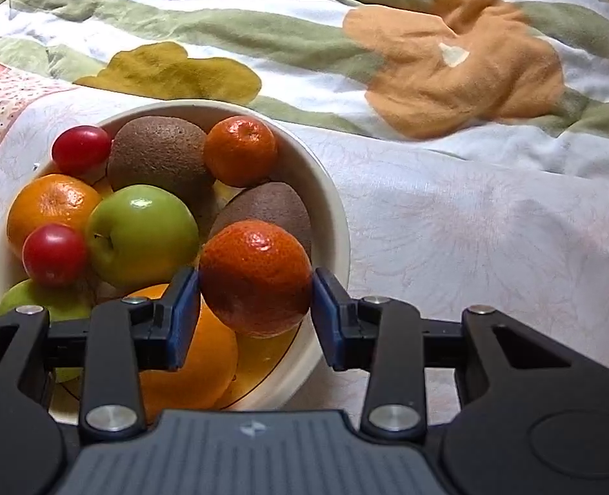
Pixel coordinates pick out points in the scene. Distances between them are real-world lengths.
From pixel 75,259 to pixel 55,146 it is 85 mm.
The range from the camera to pixel 26,297 is 201 mm.
The actual distance between pixel 552,12 and pixel 499,330 is close to 598 mm.
The estimated distance from pixel 126,177 to pixel 26,297 is 83 mm.
From the camera's viewpoint, the farther of pixel 552,12 and pixel 75,259 is pixel 552,12.
The depth of pixel 55,146 exceeds that of pixel 499,330 by 155 mm.
